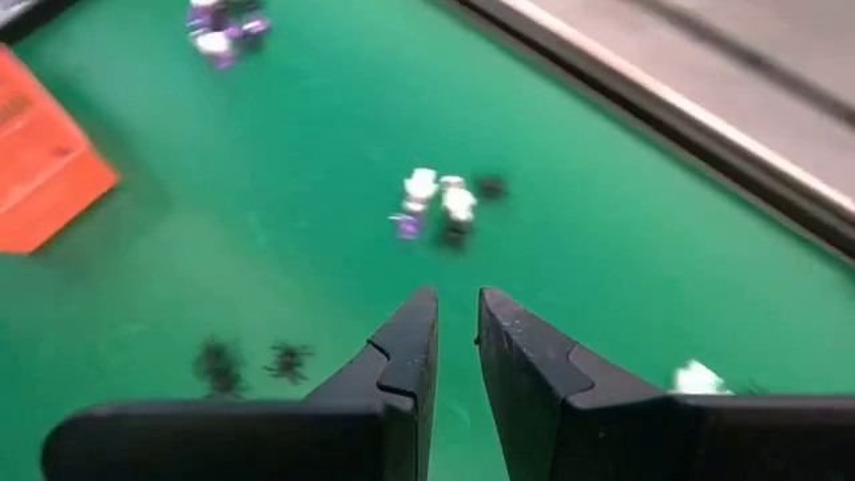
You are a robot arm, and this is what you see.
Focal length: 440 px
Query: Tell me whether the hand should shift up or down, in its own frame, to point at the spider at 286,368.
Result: You'd move down.
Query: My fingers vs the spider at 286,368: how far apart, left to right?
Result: My estimate is 10.6 centimeters left.
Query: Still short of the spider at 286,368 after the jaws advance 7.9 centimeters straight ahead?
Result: Yes
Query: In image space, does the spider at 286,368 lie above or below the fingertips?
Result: The spider at 286,368 appears below the fingertips in the picture.
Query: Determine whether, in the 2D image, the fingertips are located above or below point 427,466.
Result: In the 2D image, the fingertips are above point 427,466.
